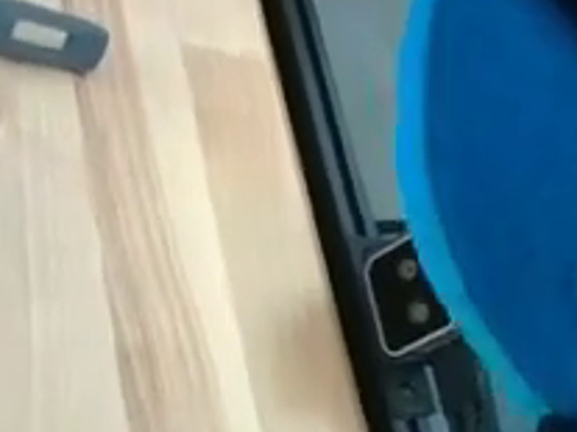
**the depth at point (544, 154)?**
102mm

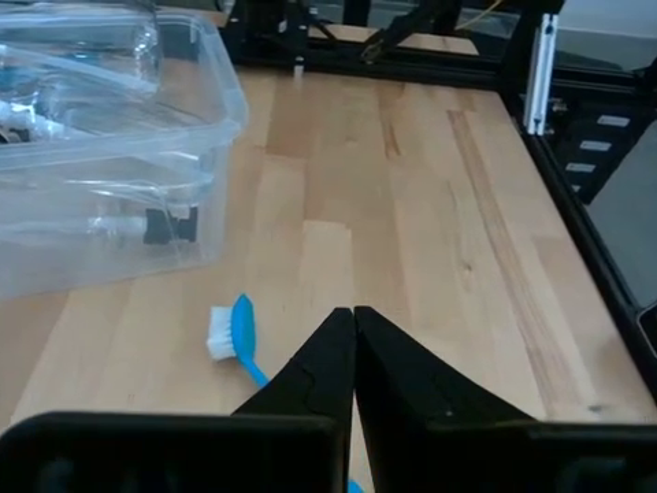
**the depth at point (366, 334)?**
88mm

